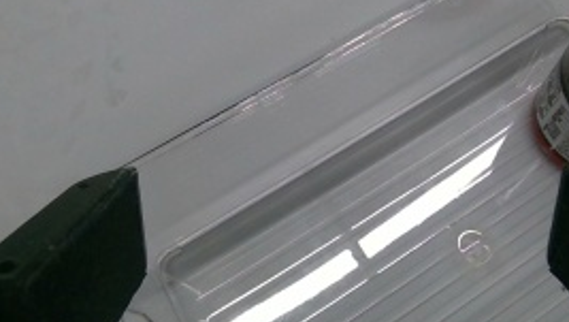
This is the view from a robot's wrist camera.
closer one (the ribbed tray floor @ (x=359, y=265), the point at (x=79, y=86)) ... The ribbed tray floor @ (x=359, y=265).
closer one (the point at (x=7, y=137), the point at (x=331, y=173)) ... The point at (x=331, y=173).
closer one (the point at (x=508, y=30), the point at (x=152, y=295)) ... The point at (x=152, y=295).
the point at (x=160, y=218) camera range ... 9.0 in.
